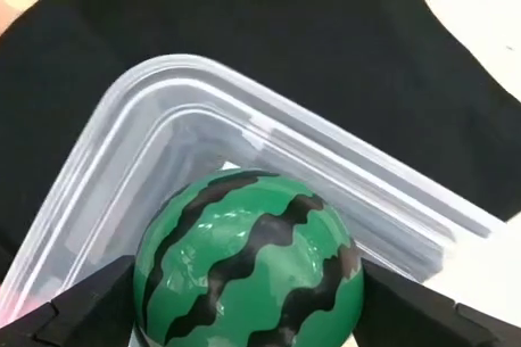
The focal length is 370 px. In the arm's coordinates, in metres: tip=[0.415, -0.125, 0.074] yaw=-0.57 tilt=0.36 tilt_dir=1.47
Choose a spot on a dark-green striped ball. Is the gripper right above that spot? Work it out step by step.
Dark-green striped ball: pixel (247, 298)
Spot straight below the gripper: (247, 270)
Gap right in the image ≈ 0.003 m
Gap up in the image ≈ 0.002 m
Image right, in the arm's axes = (cos(yaw), sin(yaw)) = (cos(-0.57), sin(-0.57)) = (0.842, -0.540)
Image up, in the arm's axes = (-sin(yaw), cos(yaw)) = (0.540, 0.842)
Move = gap right × image right + gap up × image up = 0.003 × (0.842, -0.540) + 0.002 × (0.540, 0.842) = (0.004, 0.000) m
New position = tip + move = (0.415, -0.125) + (0.004, 0.000) = (0.419, -0.125) m
Length of the move = √(0.004² + 0.000²) = 0.004 m
Lined up (within 0.02 m)? 0.004 < 0.02, so yes
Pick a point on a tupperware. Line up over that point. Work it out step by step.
Tupperware: pixel (97, 125)
Spot straight below the gripper: (247, 270)
Gap right in the image ≈ -0.041 m
Gap up in the image ≈ 0.042 m
Image right, in the arm's axes = (cos(yaw), sin(yaw)) = (cos(-0.57), sin(-0.57)) = (0.842, -0.540)
Image up, in the arm's axes = (-sin(yaw), cos(yaw)) = (0.540, 0.842)
Move = gap right × image right + gap up × image up = -0.041 × (0.842, -0.540) + 0.042 × (0.540, 0.842) = (-0.012, 0.058) m
New position = tip + move = (0.415, -0.125) + (-0.012, 0.058) = (0.403, -0.067) m
Length of the move = √((-0.012)² + 0.058²) = 0.059 m
Lined up before the move (within 0.02 m)? 0.059 ≥ 0.02, so no
